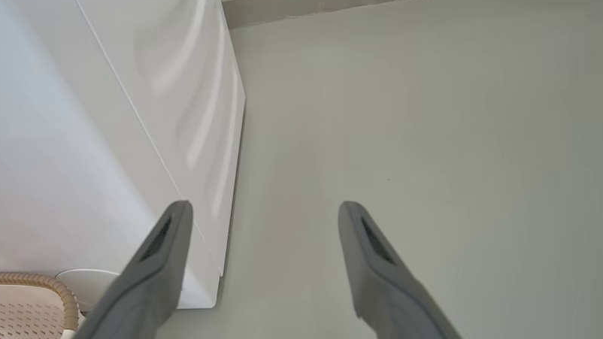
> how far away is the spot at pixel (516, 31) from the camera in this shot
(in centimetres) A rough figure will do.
69
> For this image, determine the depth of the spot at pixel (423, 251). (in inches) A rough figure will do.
17
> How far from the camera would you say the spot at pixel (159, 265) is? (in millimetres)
77
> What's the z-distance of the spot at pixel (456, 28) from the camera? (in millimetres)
726
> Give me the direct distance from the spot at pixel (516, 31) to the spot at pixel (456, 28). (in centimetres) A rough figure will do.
10
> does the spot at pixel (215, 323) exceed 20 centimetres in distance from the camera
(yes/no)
Yes
